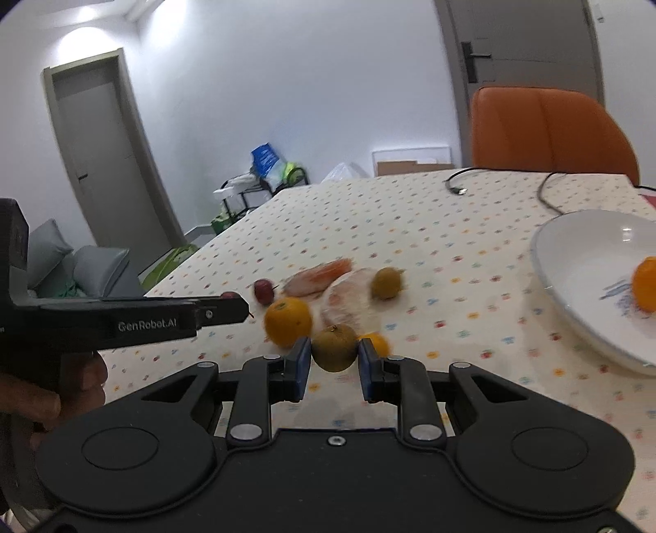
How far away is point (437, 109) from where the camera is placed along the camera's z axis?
1.429 metres

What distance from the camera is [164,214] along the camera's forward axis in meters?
2.461

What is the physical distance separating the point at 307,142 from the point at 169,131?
4.530ft

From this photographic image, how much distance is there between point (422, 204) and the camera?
40.2 cm

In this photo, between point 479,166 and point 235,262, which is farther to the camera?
point 479,166

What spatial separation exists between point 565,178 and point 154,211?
9.613ft

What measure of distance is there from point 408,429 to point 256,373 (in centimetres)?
4.8

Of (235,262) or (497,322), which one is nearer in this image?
(497,322)

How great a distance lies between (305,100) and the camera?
5.464 ft

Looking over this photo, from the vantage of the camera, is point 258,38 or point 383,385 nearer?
point 383,385

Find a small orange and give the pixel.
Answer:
(375, 342)

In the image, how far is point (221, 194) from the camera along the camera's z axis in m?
1.998

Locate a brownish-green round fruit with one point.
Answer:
(334, 347)

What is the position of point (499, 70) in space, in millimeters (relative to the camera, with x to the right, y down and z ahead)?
(832, -1029, 1155)

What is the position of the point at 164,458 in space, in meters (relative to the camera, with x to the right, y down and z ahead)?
(-0.032, 0.035, 0.043)

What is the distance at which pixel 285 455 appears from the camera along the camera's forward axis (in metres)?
0.051

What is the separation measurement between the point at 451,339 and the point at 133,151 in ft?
9.570

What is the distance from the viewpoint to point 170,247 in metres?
2.669

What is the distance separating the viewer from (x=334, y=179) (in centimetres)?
169.1
